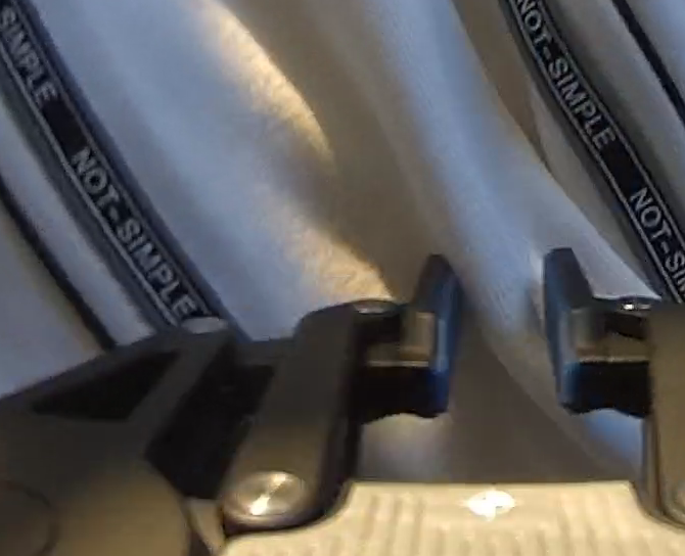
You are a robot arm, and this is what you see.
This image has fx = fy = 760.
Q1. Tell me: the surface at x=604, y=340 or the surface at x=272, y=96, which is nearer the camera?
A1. the surface at x=604, y=340

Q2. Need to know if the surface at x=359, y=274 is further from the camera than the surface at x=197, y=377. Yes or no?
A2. yes

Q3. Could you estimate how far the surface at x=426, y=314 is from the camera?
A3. about 4.1 in

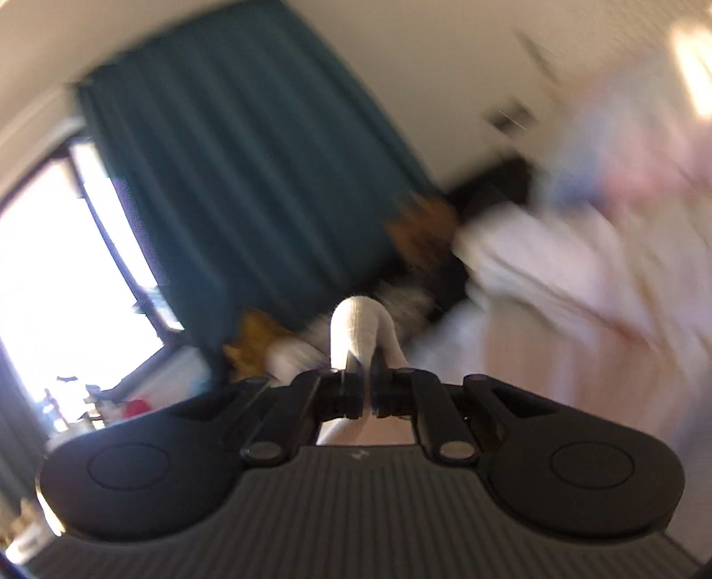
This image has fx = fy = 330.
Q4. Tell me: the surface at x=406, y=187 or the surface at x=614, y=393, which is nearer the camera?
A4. the surface at x=614, y=393

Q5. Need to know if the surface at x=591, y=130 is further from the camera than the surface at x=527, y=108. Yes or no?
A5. no

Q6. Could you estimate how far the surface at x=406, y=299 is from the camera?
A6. about 46.6 in

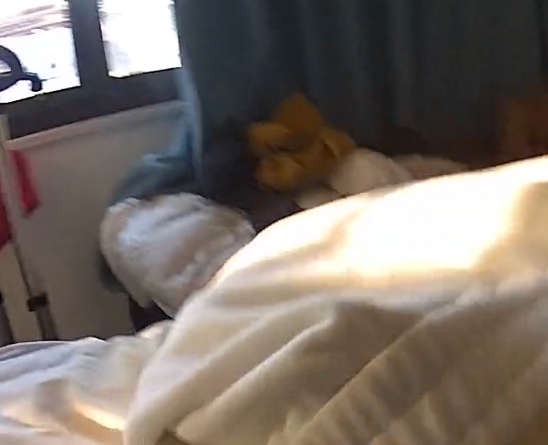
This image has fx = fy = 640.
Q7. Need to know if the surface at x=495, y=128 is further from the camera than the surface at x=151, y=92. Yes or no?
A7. yes

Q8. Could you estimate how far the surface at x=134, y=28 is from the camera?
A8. about 70.4 in

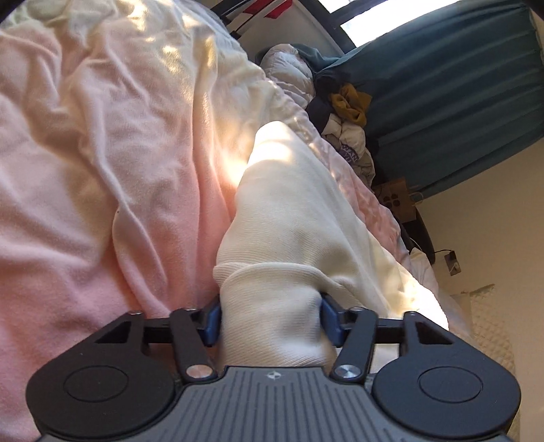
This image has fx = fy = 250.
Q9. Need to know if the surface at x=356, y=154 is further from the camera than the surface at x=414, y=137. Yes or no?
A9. no

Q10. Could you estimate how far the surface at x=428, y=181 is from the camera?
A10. about 74.0 in

